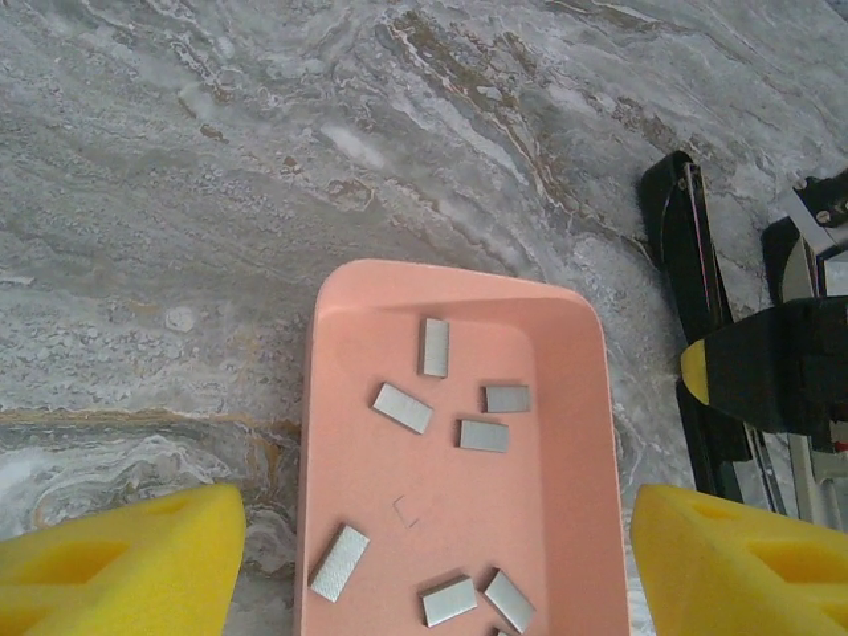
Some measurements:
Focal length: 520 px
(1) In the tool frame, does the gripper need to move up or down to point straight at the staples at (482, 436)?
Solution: Go down.
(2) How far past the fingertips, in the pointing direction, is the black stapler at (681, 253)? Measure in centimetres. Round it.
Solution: 23 centimetres ahead.
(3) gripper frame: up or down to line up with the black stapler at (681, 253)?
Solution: Go down.
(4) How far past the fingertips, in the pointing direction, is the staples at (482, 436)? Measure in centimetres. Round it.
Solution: 12 centimetres ahead.
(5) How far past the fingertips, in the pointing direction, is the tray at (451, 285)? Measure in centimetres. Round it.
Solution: 13 centimetres ahead.
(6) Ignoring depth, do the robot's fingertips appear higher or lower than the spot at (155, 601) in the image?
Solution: The robot's fingertips are higher in the image.
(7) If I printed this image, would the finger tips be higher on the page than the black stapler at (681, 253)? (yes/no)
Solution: No.
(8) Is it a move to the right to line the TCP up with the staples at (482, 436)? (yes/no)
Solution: Yes.
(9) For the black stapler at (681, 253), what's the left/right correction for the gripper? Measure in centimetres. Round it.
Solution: From here, 15 centimetres to the right.
